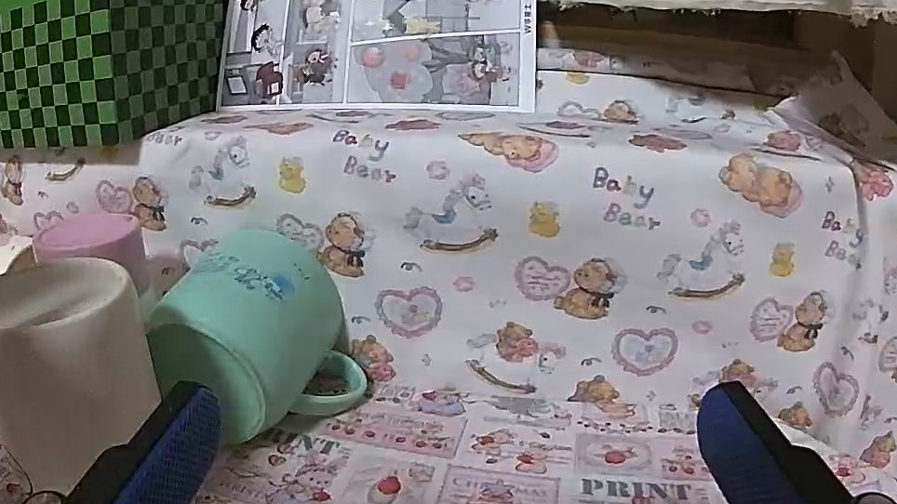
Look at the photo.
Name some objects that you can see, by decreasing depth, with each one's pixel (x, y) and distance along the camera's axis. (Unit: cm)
pink mug: [117, 238], 24.8 cm
mint green mug: [256, 320], 24.8 cm

